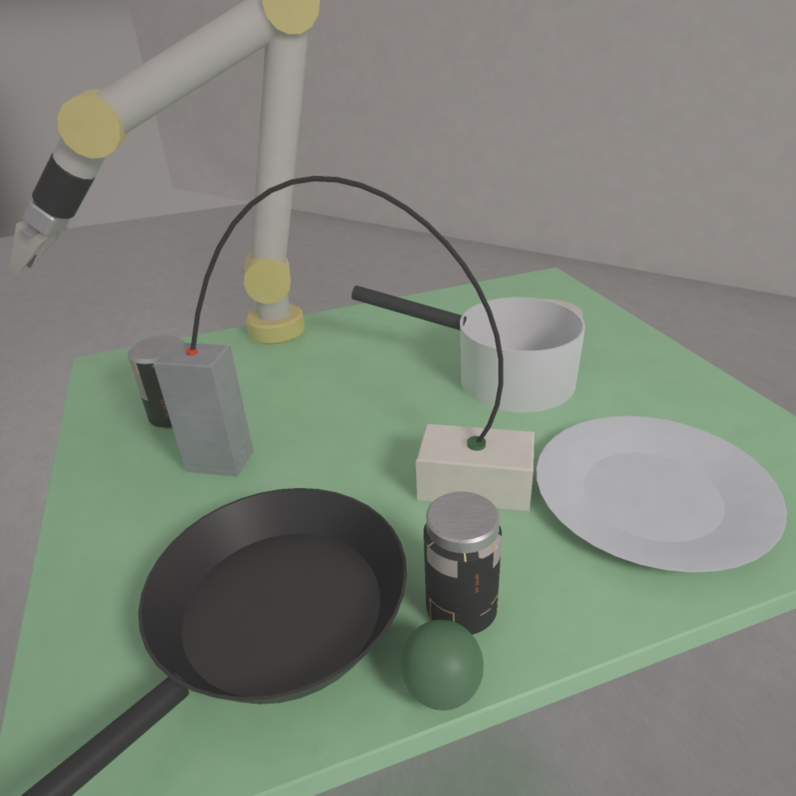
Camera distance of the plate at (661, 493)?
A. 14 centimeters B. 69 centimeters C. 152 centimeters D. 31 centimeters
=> B. 69 centimeters
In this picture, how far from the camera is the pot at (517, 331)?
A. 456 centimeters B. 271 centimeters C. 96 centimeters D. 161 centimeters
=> C. 96 centimeters
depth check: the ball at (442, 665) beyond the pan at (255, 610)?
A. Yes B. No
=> B. No
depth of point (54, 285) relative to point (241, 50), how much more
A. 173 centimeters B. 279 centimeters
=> B. 279 centimeters
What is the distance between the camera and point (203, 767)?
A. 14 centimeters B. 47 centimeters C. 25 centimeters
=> B. 47 centimeters
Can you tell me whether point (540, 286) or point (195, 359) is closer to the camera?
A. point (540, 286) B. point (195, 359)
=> B. point (195, 359)
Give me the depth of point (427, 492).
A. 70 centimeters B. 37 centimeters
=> A. 70 centimeters
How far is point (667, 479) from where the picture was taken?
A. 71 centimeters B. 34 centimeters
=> A. 71 centimeters
